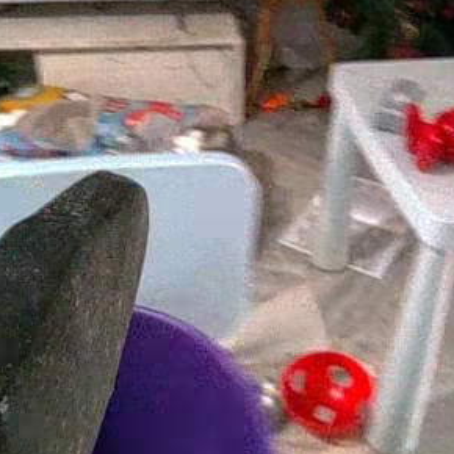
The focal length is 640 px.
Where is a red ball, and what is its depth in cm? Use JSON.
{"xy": [327, 392], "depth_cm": 106.5}
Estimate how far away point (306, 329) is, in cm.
121.7
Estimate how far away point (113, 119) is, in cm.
148.8
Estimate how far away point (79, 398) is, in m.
0.07
